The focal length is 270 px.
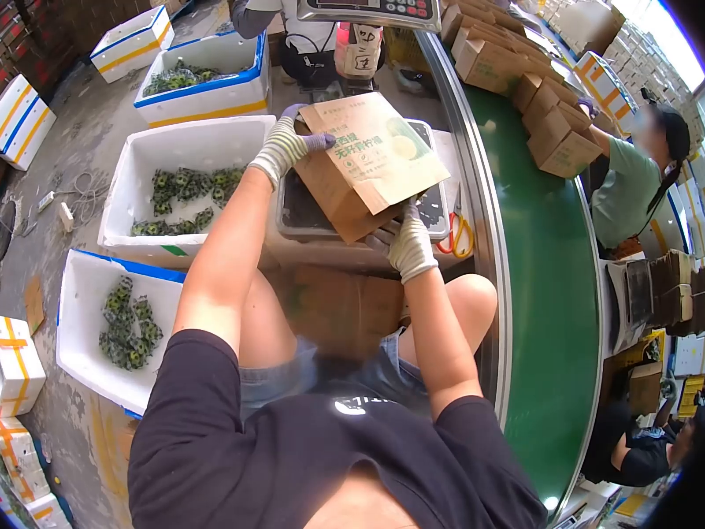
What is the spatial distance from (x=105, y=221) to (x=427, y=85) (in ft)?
4.597

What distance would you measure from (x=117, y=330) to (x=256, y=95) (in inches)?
37.05

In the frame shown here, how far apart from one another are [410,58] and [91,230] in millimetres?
1765

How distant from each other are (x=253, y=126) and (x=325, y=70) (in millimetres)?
285

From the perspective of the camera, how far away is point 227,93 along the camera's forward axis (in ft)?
2.279

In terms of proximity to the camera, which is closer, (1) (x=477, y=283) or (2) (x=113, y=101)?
(1) (x=477, y=283)

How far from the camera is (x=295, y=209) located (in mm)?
491

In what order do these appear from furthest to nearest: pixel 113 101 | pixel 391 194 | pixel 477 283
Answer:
pixel 113 101
pixel 477 283
pixel 391 194

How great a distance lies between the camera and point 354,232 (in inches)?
17.42

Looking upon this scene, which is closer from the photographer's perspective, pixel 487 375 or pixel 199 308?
pixel 199 308

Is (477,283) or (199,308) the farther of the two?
(477,283)

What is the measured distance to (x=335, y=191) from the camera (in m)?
0.413

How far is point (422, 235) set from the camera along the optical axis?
0.407 m

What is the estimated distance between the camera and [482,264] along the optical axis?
1.868 ft

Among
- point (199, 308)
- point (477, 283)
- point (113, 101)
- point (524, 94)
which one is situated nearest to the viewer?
point (199, 308)

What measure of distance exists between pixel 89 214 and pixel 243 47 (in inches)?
39.75

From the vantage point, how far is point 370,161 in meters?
0.396

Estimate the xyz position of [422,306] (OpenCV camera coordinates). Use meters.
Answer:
(0.102, 0.061, 0.384)

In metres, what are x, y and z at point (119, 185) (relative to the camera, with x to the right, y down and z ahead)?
(-0.669, -0.224, 0.541)

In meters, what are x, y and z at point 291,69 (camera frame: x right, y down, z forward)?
(-0.188, -0.650, 0.717)

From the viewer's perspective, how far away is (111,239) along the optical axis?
1.558 feet

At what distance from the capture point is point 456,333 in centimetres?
36.3

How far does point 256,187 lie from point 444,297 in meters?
0.308
